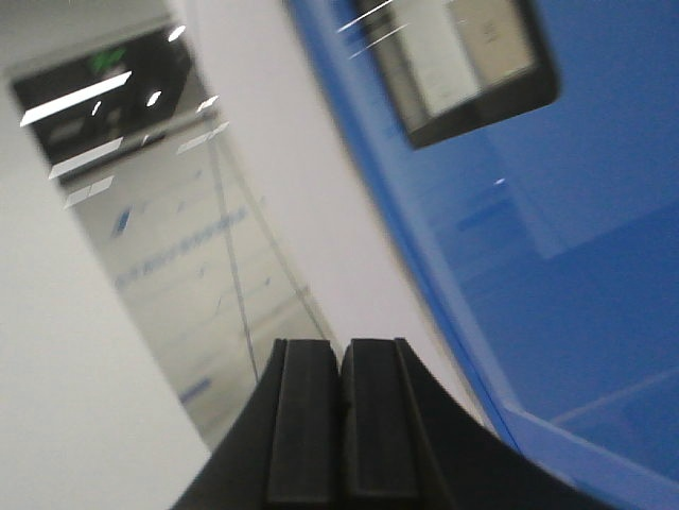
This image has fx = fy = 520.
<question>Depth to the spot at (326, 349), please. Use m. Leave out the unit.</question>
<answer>0.10</answer>
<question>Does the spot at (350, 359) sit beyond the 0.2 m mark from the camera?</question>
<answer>Nope</answer>
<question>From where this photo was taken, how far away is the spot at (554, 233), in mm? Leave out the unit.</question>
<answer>238</answer>
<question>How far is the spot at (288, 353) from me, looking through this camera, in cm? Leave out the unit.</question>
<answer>10</answer>
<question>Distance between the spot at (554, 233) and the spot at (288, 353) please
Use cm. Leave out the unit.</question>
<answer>17</answer>
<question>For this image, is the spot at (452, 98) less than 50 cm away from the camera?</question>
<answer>Yep</answer>
